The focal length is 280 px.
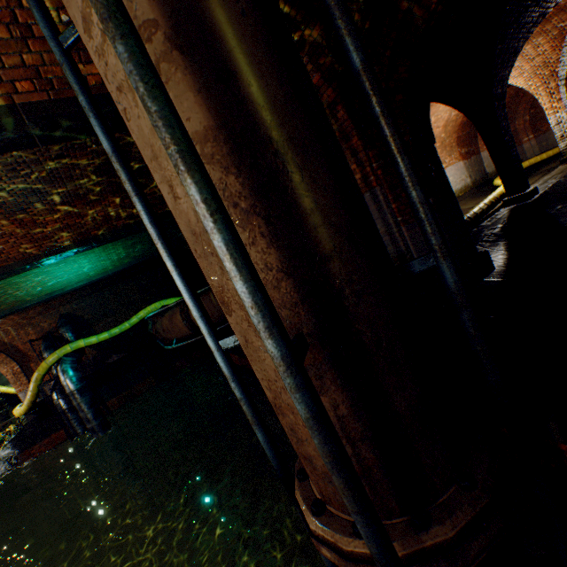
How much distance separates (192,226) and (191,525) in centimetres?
1285

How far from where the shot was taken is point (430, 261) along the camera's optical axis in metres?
1.55

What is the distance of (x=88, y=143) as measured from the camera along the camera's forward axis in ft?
13.4

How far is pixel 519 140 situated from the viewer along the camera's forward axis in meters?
18.5

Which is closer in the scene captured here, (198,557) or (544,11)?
(544,11)

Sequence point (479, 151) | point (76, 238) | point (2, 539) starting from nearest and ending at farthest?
point (76, 238) → point (2, 539) → point (479, 151)

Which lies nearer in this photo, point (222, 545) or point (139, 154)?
point (139, 154)

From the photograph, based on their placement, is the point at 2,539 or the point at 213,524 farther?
the point at 2,539

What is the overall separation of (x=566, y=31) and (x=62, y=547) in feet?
83.3

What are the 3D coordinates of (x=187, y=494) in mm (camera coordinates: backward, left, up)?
(-11672, 3957, -8699)

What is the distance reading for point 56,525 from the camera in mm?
11938

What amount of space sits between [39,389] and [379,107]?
15.9m

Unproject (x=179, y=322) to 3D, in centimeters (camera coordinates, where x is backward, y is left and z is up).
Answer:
(-751, 276, -104)

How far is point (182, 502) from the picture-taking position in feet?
37.5

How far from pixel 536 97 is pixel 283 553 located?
16756mm

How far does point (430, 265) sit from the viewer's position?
1550 mm

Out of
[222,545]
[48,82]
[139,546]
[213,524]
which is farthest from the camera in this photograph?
[139,546]

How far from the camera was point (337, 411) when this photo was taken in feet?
4.31

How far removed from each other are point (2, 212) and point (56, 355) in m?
9.11

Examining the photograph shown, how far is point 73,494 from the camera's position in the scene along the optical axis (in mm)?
12320

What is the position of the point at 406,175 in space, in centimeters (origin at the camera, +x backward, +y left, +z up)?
(-146, -63, 55)

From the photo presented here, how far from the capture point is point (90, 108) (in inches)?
70.2

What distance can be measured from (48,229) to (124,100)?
6.52 meters
